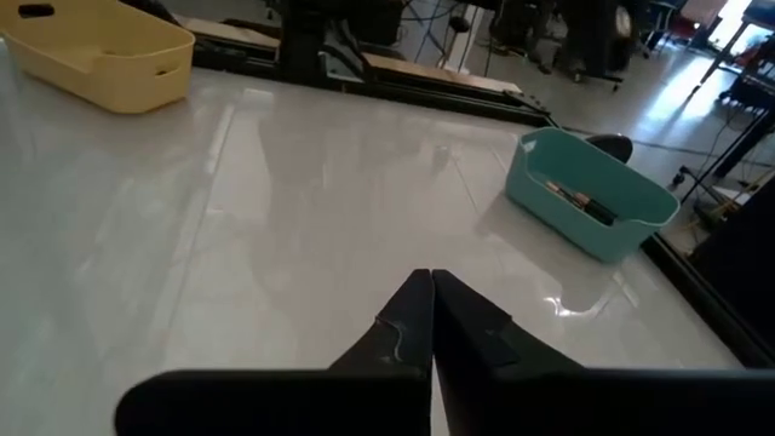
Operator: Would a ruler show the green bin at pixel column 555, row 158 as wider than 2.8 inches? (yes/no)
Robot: yes
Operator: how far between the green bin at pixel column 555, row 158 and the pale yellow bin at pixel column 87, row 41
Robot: approximately 20.6 inches
